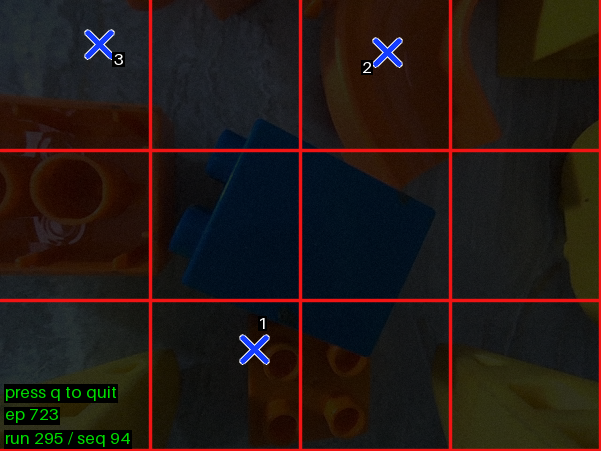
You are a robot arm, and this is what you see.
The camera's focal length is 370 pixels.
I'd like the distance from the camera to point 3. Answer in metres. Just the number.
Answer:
0.085
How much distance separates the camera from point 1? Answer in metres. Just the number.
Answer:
0.087
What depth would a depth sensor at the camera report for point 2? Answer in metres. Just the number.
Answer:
0.087
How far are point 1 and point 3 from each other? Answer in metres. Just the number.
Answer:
0.080
